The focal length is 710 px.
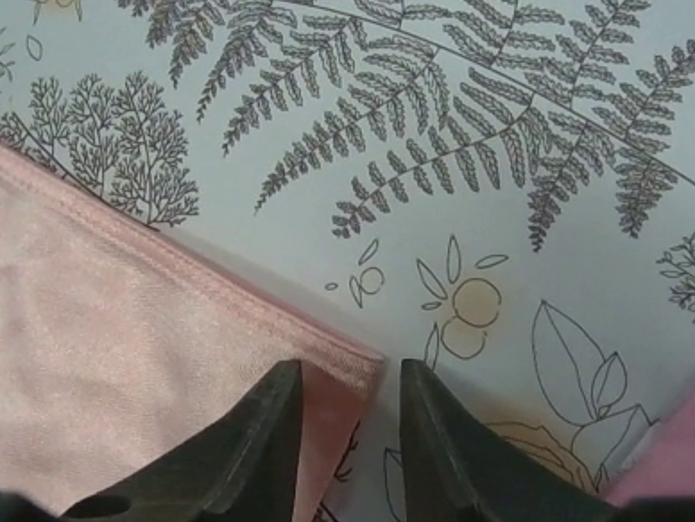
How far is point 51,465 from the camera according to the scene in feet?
0.595

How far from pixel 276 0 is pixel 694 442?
0.456ft

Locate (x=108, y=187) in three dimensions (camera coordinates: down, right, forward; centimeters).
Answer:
(-2.0, -6.4, 19.1)

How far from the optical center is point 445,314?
152mm

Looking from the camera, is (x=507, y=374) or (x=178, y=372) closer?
(x=507, y=374)

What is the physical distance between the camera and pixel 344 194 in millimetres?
165

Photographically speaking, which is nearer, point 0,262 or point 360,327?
point 360,327

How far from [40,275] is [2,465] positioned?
0.171 ft

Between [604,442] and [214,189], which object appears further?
[214,189]

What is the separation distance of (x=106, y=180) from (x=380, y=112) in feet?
0.257

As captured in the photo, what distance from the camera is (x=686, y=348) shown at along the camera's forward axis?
13.4 cm

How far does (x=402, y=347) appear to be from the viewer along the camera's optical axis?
0.155 m

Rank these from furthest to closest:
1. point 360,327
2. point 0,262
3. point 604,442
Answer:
point 0,262, point 360,327, point 604,442

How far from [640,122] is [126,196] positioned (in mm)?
127

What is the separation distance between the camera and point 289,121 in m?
0.174

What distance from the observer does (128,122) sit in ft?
0.629

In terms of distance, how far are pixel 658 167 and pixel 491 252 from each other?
0.122 ft

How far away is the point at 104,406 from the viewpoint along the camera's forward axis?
0.584 ft

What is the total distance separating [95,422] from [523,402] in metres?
0.107

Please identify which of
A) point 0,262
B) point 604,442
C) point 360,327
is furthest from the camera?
point 0,262

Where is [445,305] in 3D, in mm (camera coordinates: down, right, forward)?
(10, 21, 153)

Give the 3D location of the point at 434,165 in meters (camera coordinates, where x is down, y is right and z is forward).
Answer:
(-0.021, 0.020, 0.159)

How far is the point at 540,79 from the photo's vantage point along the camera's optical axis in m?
0.153
